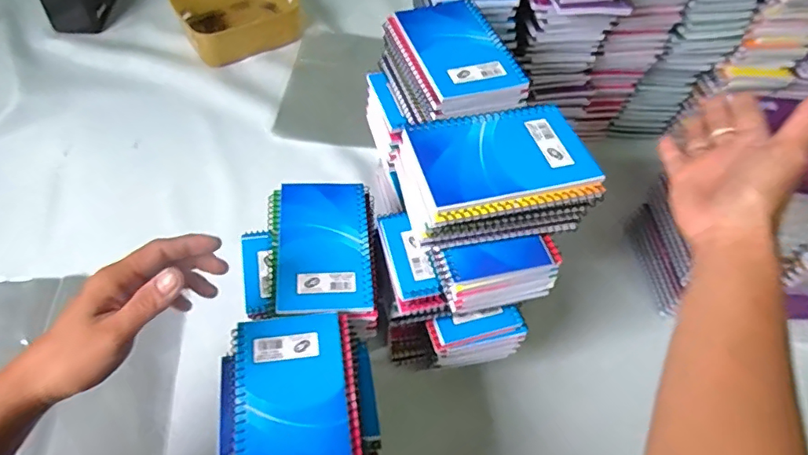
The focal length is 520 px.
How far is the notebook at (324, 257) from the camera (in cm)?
47.6
